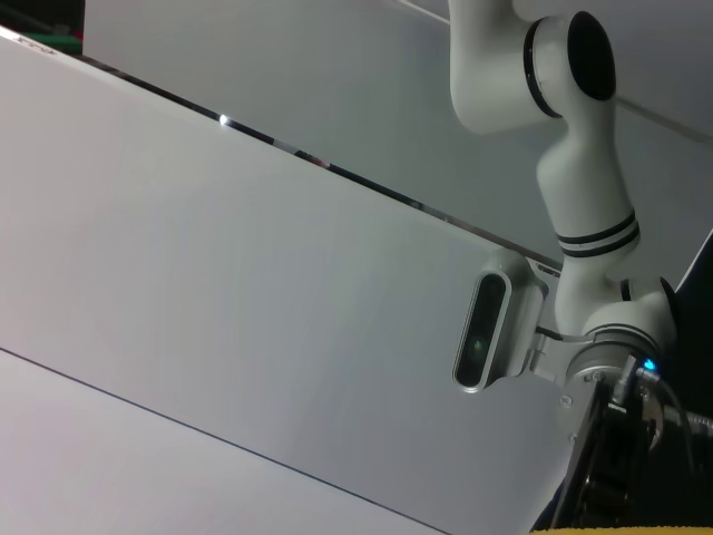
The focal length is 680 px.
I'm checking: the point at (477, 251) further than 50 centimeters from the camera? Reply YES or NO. YES
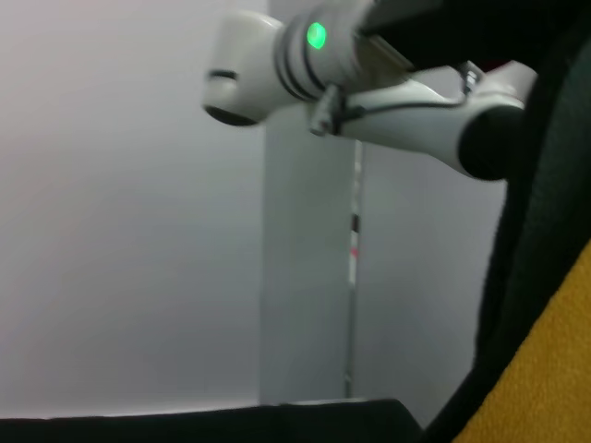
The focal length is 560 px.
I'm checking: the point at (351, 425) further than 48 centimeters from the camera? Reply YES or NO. YES
